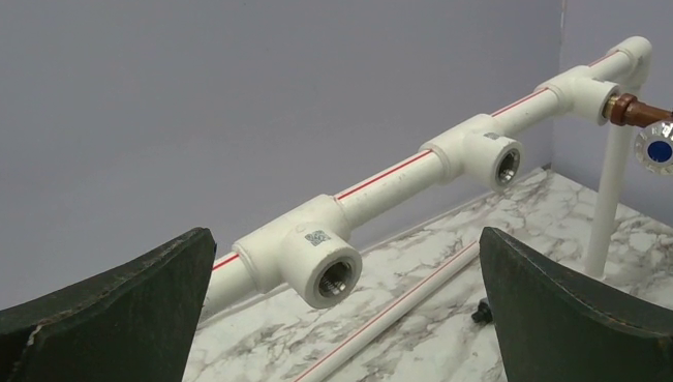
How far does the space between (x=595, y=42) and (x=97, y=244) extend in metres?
0.90

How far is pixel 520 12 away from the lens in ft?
2.57

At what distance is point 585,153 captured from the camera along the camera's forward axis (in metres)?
0.91

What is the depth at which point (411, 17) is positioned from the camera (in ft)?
2.27

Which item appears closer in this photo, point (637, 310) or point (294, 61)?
point (637, 310)

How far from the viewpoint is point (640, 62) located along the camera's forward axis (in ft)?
1.42

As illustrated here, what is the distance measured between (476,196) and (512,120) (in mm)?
605

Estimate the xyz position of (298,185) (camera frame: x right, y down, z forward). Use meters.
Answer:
(-0.060, -0.009, 0.734)

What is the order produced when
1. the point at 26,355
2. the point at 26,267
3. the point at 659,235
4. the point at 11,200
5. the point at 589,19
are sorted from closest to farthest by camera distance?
the point at 26,355
the point at 11,200
the point at 26,267
the point at 659,235
the point at 589,19

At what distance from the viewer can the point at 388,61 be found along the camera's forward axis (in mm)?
706

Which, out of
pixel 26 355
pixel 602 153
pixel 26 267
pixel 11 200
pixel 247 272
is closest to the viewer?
pixel 26 355

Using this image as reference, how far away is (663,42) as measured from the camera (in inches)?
27.29

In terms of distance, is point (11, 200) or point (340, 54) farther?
point (340, 54)

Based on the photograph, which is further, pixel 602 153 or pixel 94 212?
pixel 602 153

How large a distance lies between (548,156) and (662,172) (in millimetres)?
736

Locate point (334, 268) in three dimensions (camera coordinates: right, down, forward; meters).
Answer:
(-0.001, 0.043, 0.251)

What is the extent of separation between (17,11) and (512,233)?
2.581ft

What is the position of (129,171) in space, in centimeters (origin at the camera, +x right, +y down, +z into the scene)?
(-27.2, -2.6, 60.9)

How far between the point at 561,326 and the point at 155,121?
1.932 ft

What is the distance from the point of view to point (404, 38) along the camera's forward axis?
70.1cm

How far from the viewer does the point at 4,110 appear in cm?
51.8

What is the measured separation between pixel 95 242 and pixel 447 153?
53.2cm

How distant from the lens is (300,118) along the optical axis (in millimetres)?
682
